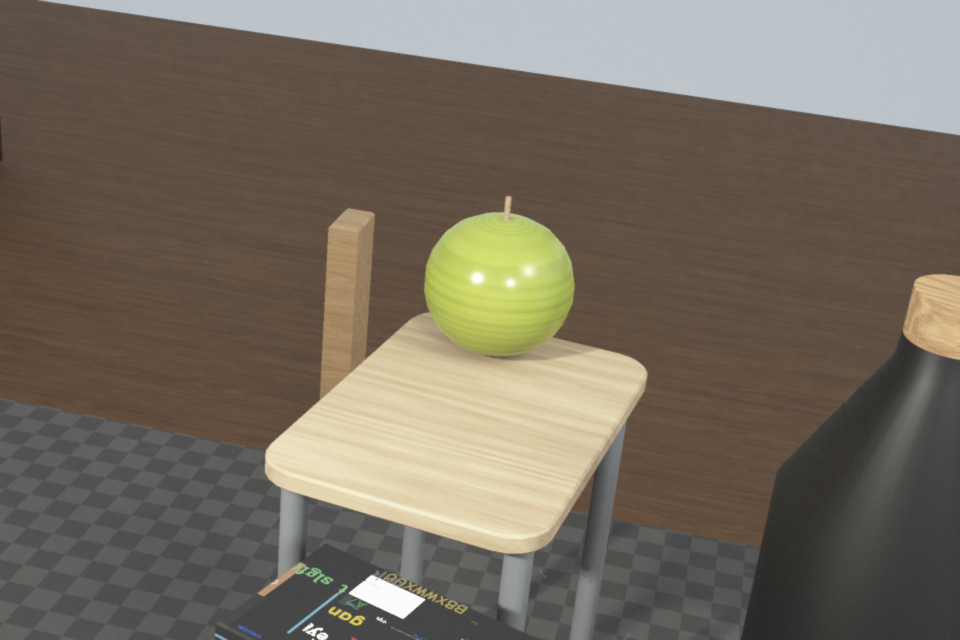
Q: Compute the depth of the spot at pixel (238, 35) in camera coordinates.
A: About 479 centimeters
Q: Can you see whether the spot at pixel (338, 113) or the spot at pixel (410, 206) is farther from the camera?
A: The spot at pixel (338, 113)
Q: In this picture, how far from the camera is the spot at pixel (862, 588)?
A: About 42 centimeters
